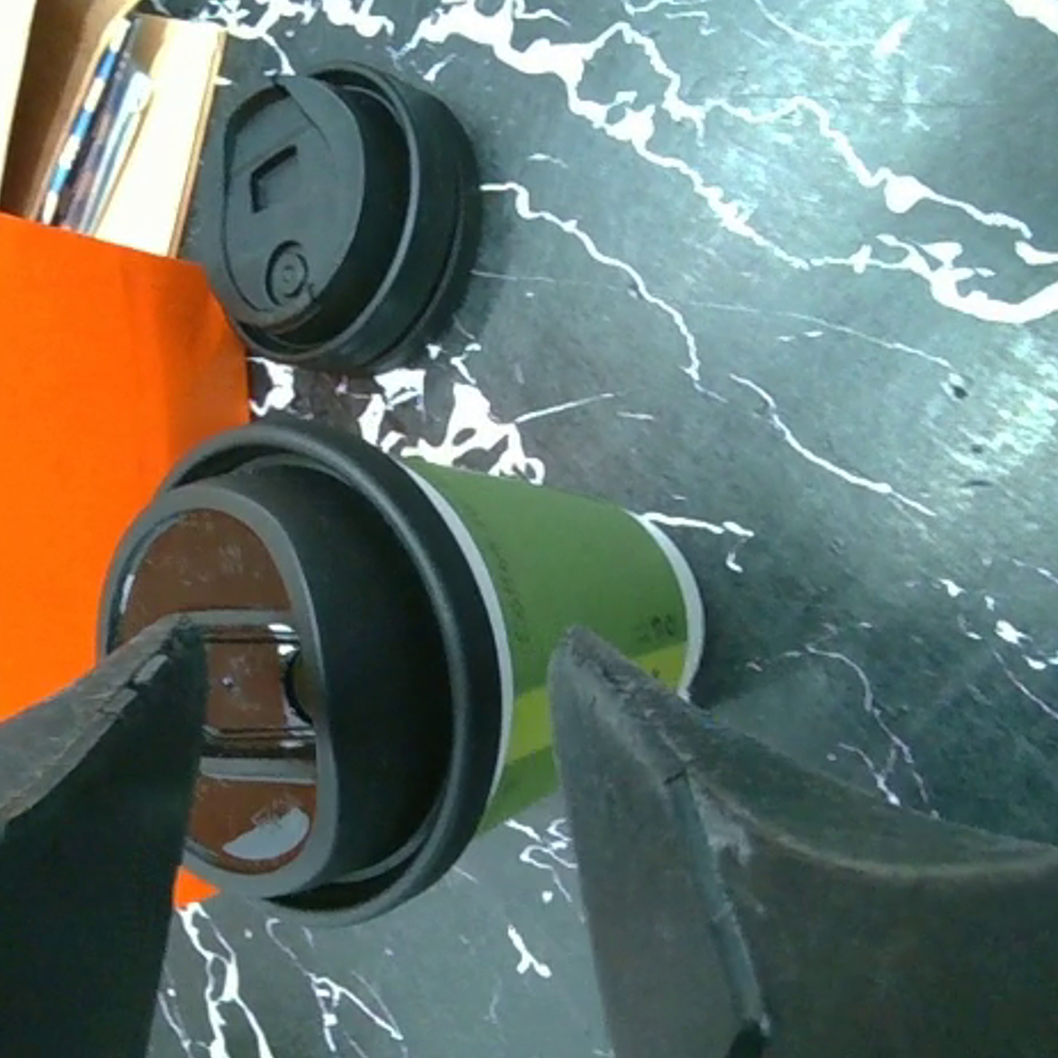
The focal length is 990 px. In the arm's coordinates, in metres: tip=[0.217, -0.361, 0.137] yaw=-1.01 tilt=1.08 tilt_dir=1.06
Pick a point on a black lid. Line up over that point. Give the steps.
Black lid: pixel (349, 216)
Where the gripper would land: (374, 640)
Gap right in the picture ~ -0.081 m
Gap up in the picture ~ 0.100 m
Picture right, in the arm's axes = (cos(yaw), sin(yaw)) = (cos(-1.01), sin(-1.01)) = (0.532, -0.847)
Picture up, in the arm's axes = (-sin(yaw), cos(yaw)) = (0.847, 0.532)
Move = gap right * picture right + gap up * picture up = -0.081 * (0.532, -0.847) + 0.100 * (0.847, 0.532) = (0.042, 0.122) m
Target = tip + move = (0.217, -0.361) + (0.042, 0.122) = (0.259, -0.239) m
Distance to move = sqrt(0.042**2 + 0.122**2) = 0.129 m
Lined up before the move (within 0.02 m)? 0.129 >= 0.02, so no
